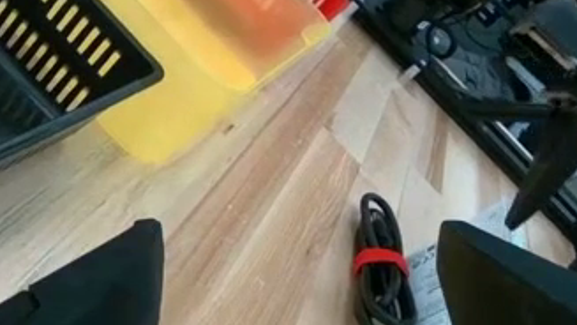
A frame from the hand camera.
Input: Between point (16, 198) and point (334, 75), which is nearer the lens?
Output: That's point (16, 198).
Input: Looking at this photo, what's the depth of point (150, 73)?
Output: It's 23.9 cm away.
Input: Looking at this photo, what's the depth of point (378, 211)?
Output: 41.3 cm.
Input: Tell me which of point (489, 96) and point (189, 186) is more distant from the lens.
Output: Point (489, 96) is further away.
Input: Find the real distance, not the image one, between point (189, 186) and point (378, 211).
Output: roughly 16.1 cm
